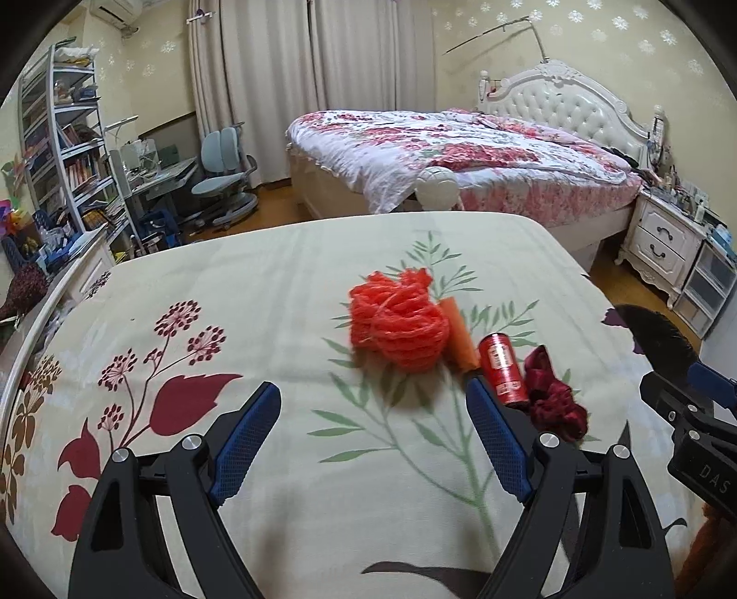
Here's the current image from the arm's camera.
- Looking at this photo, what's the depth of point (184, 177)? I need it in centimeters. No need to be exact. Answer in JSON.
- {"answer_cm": 156}
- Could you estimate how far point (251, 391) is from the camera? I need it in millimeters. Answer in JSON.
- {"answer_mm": 173}
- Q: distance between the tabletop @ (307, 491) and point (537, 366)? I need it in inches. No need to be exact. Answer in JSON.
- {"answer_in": 6}
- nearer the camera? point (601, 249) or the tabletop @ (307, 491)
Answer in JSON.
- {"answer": "tabletop @ (307, 491)"}
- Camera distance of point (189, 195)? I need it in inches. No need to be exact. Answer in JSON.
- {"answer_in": 81}
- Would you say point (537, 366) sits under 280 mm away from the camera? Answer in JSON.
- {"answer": true}
